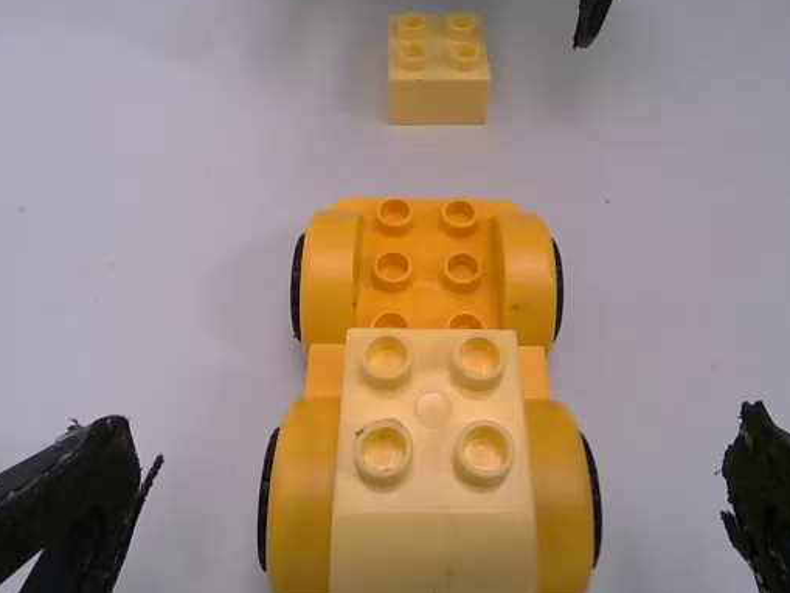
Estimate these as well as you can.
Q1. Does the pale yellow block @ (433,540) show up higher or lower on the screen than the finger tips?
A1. Lower.

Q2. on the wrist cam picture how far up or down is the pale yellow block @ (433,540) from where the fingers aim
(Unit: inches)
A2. Down by 0.5 inches.

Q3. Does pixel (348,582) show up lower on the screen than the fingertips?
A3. Yes.

